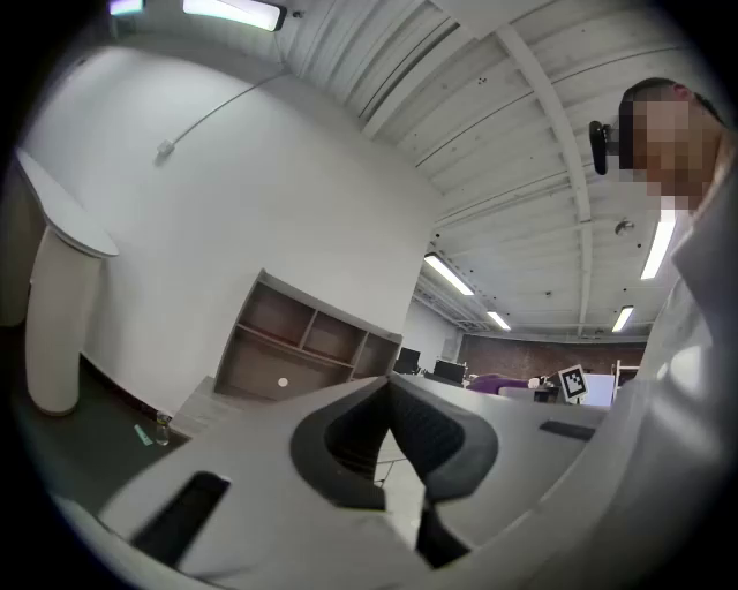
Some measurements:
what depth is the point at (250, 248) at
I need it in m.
About 0.790 meters

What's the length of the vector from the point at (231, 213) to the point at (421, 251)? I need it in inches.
About 54.6 inches

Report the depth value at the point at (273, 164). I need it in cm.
About 83.5 centimeters

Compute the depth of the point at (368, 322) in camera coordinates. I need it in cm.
About 114.6 centimeters

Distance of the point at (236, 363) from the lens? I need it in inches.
About 27.7 inches

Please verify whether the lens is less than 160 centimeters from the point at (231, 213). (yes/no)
Yes

